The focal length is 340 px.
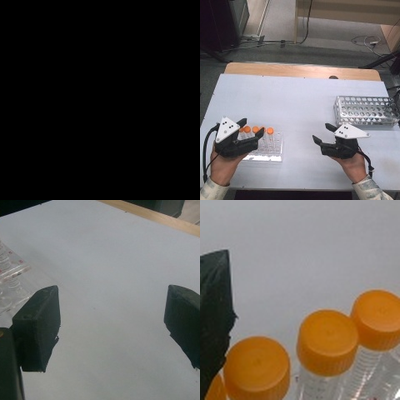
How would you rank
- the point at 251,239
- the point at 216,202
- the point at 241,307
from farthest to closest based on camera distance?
1. the point at 216,202
2. the point at 251,239
3. the point at 241,307

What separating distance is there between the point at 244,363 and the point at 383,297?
5.7cm

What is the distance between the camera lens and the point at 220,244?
0.314 metres

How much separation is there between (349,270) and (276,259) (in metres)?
0.067

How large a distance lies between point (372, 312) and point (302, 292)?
6.43 inches

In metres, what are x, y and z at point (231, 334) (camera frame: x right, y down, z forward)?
(-0.050, 0.025, 0.251)

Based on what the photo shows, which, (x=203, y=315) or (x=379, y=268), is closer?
(x=203, y=315)

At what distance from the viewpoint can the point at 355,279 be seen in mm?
296

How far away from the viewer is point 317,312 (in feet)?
0.388

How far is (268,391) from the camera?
0.101m

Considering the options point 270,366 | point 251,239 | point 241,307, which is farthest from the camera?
point 251,239

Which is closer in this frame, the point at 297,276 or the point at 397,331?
the point at 397,331

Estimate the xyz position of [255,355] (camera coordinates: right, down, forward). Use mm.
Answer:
(-14, 17, 105)

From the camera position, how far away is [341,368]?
11.2 centimetres

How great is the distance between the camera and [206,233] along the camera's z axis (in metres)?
0.322

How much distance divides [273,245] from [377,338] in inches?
8.50

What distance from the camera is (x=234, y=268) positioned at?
294 mm

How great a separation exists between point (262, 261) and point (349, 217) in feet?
0.376

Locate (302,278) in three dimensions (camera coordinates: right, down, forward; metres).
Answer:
(0.003, -0.019, 0.293)

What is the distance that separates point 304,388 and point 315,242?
0.215 meters

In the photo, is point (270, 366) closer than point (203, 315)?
No

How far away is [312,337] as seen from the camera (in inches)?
4.40

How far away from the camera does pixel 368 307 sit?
122 millimetres
